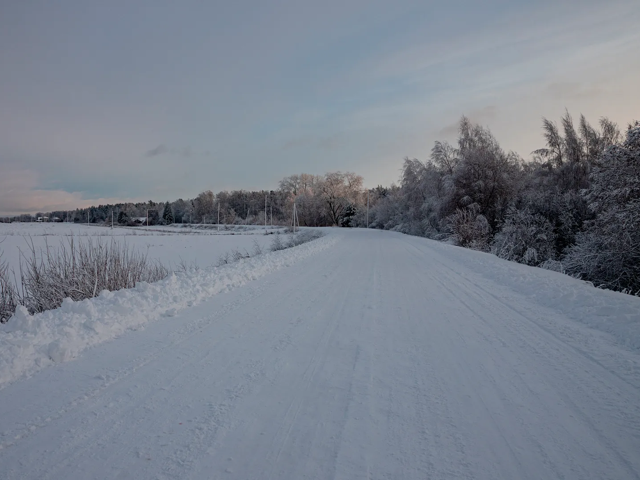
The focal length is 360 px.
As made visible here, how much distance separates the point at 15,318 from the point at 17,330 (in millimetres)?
401

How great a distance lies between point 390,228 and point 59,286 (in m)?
48.3

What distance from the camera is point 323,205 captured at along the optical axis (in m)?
71.7

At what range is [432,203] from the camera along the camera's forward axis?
33964 mm

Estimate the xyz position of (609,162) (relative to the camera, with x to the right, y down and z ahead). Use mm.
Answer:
(10050, -2714, 13841)

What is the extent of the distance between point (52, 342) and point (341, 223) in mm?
68683

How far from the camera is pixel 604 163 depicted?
14.2 m

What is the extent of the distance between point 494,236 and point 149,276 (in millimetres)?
23607

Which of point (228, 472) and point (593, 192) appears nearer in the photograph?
point (228, 472)

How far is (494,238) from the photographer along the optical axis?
78.8ft

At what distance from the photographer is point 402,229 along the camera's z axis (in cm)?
4451

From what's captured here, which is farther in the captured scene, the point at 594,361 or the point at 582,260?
the point at 582,260

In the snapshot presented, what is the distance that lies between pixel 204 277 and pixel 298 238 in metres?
21.6

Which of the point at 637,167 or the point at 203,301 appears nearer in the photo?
the point at 203,301

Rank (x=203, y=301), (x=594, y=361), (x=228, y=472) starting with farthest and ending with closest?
(x=203, y=301) > (x=594, y=361) > (x=228, y=472)

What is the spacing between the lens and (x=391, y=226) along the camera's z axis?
2046 inches

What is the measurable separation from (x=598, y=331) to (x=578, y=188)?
2459 cm

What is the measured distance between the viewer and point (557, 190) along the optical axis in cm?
2525

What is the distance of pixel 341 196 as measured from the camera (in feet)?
231

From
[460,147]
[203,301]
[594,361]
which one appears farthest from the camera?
[460,147]

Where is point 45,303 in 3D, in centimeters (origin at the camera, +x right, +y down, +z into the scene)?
(-514, 119, 618)

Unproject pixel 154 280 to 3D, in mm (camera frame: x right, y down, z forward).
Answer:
(-4541, 1110, 9338)

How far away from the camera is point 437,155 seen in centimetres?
3681
